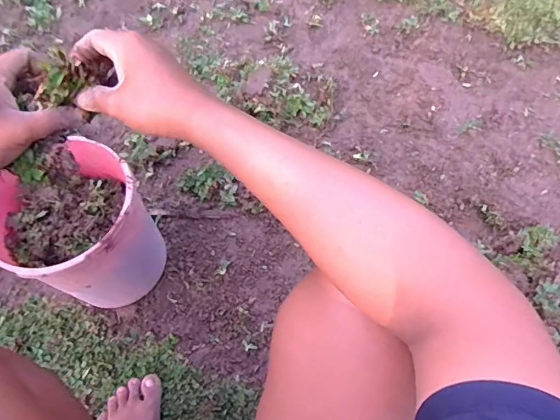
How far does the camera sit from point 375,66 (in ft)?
3.576

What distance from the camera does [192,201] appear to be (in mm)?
920

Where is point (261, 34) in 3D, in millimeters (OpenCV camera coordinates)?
(-48, -441, 1126)

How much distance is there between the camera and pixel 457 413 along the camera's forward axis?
0.220m

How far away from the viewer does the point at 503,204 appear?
908 mm

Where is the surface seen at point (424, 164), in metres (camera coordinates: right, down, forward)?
(0.318, -0.098, 0.957)

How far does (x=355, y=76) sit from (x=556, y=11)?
0.549m

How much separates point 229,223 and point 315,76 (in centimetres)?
42.8

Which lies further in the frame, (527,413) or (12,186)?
(12,186)

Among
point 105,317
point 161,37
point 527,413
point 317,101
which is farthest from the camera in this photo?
point 161,37

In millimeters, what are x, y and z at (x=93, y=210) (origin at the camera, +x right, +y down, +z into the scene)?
(-304, 2, 713)

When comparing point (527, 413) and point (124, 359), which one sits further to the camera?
point (124, 359)

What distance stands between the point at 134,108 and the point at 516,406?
1.080 feet

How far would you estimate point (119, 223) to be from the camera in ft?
2.084

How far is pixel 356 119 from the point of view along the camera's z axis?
3.341ft

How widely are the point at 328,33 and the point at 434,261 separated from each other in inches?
38.71

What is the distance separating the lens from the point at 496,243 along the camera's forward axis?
2.782 ft

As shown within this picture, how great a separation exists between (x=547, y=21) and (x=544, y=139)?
348mm

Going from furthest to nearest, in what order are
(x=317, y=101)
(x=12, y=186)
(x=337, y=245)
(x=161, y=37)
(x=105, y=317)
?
(x=161, y=37) > (x=317, y=101) > (x=105, y=317) > (x=12, y=186) > (x=337, y=245)

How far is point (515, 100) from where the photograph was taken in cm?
103.2

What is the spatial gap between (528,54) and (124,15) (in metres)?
1.040

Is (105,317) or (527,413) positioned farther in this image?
(105,317)

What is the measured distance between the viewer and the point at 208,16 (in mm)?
1153
